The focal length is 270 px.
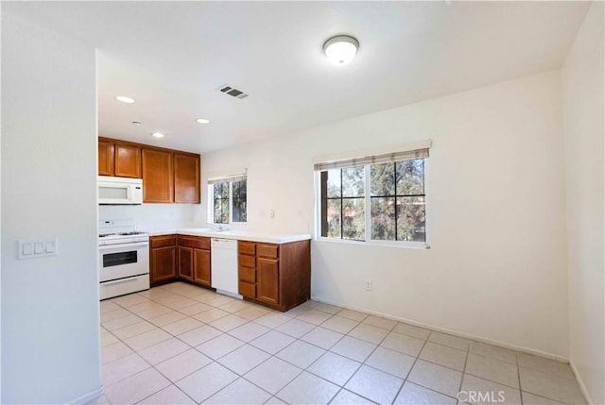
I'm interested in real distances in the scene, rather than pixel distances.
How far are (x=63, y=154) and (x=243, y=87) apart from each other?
1.43m

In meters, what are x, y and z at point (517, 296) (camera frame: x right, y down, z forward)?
(1.86, 0.82, 2.36)

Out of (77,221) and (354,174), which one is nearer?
(77,221)

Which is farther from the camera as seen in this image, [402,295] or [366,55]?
[402,295]

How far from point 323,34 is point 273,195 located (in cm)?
267

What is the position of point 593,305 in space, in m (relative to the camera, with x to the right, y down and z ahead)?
(1.80, 0.64, 1.69)

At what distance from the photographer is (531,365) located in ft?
7.02

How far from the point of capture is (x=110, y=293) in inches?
149

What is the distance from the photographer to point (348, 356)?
2.31m

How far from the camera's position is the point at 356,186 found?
3.41m

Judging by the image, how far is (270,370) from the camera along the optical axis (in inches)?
83.3

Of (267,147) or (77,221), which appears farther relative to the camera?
(267,147)

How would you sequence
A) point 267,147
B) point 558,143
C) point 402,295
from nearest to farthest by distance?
point 558,143 < point 402,295 < point 267,147

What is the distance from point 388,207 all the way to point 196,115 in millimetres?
2487

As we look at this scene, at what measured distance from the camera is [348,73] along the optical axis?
7.25 ft

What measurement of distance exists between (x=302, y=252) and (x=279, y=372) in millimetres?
1627

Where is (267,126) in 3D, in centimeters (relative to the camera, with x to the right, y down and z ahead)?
(-46, -101, 365)

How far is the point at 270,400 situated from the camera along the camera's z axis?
1783mm

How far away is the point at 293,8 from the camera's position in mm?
1493

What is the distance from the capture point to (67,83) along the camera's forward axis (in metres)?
1.75

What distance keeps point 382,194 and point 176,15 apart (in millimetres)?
2514

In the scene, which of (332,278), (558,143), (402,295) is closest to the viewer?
(558,143)

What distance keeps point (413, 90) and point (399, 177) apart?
0.92m
